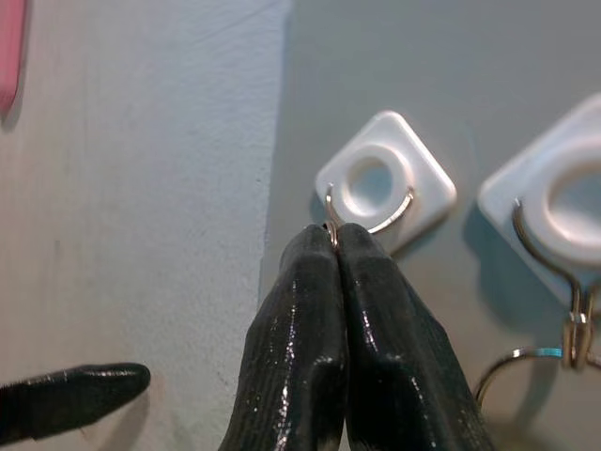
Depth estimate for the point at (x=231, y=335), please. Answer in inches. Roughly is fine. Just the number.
7
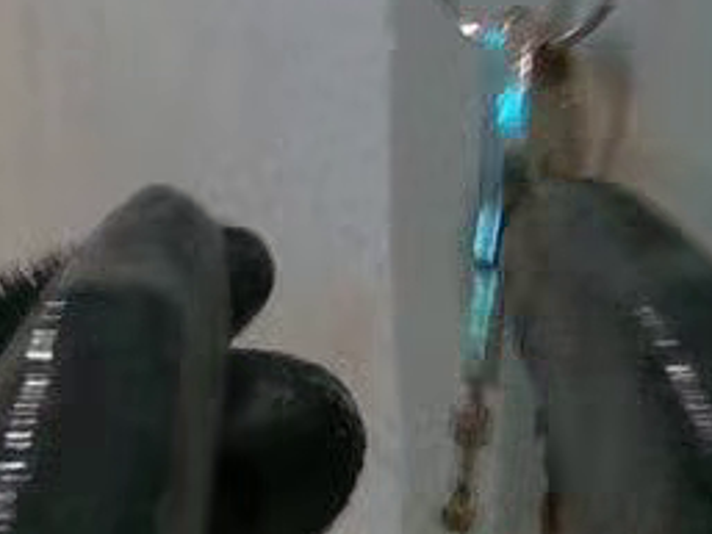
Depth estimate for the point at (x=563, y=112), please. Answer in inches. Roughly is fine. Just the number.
6
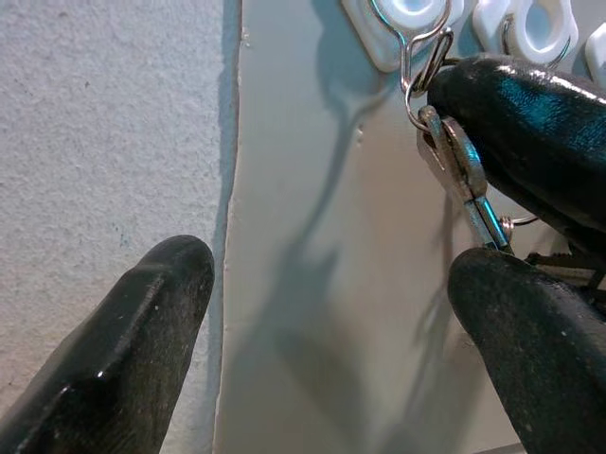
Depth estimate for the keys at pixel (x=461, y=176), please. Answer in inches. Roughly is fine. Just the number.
4
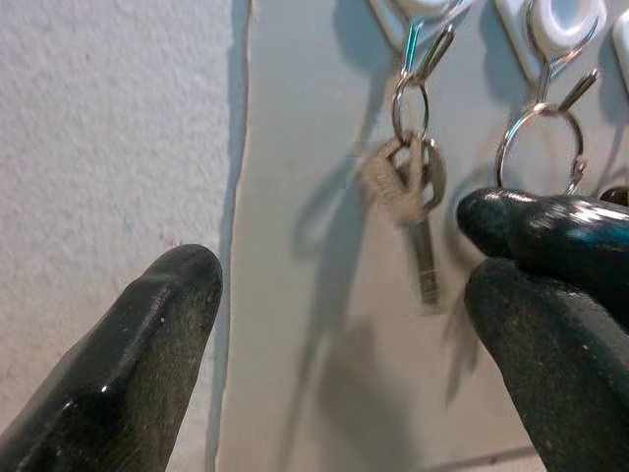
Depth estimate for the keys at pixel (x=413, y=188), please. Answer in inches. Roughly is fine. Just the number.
6
